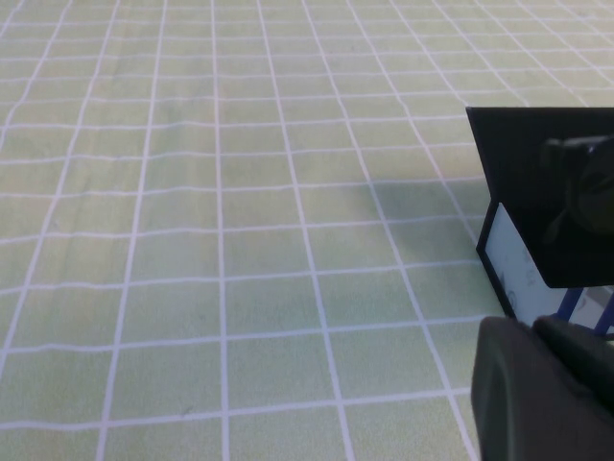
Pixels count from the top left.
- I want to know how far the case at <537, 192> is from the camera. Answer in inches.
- Looks like 11.7 in.
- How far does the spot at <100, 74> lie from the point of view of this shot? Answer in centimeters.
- Looks like 49.5 cm.
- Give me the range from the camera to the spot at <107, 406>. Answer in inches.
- 10.2 in or so.
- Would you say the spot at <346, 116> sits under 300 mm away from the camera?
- Nope.
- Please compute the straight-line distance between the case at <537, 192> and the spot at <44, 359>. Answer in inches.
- My estimate is 10.0 in.
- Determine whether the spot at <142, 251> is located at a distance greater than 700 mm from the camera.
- Nope.
